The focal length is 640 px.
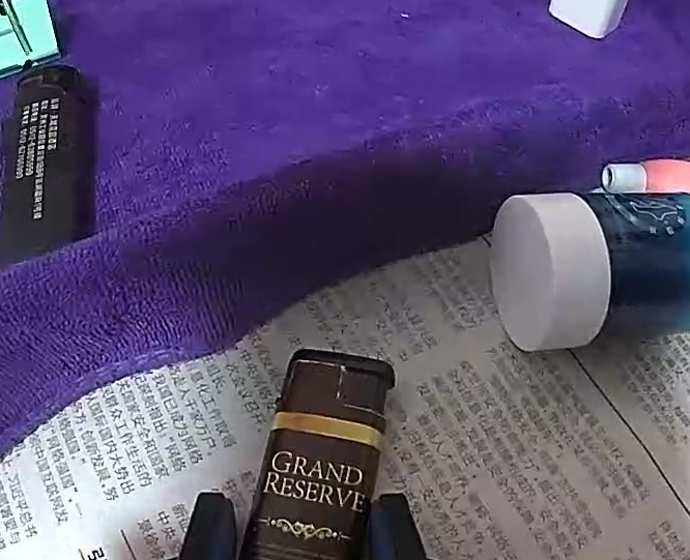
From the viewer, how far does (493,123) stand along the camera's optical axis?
5.52 inches

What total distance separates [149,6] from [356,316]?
153mm

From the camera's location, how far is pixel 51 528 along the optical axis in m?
0.12

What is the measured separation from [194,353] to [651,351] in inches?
4.54

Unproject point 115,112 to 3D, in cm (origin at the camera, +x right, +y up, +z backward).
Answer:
(-6.9, 5.3, -18.2)

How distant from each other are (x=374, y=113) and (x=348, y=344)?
0.254ft

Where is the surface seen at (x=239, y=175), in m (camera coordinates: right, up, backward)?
(-0.028, 0.029, -0.169)

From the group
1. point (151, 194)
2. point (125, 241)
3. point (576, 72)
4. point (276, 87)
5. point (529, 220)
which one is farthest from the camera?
point (576, 72)

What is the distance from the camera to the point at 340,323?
0.15 m

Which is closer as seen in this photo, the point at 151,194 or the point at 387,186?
the point at 387,186

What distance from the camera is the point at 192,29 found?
20.9 centimetres

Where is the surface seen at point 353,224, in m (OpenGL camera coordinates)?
(0.002, 0.012, -0.137)

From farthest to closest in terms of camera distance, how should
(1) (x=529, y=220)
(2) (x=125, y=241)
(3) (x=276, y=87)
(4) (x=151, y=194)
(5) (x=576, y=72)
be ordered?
1. (5) (x=576, y=72)
2. (3) (x=276, y=87)
3. (4) (x=151, y=194)
4. (1) (x=529, y=220)
5. (2) (x=125, y=241)

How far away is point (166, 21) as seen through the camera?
0.21 meters

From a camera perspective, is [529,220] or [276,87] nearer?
[529,220]

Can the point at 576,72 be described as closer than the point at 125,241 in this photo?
No

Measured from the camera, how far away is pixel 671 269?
12.8 centimetres

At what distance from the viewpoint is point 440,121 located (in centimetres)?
13.9

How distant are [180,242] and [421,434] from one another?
0.214 ft

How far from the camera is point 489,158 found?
0.14 meters

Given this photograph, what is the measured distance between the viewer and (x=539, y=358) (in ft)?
0.49

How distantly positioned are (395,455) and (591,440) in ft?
0.15

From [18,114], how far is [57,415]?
0.09 metres
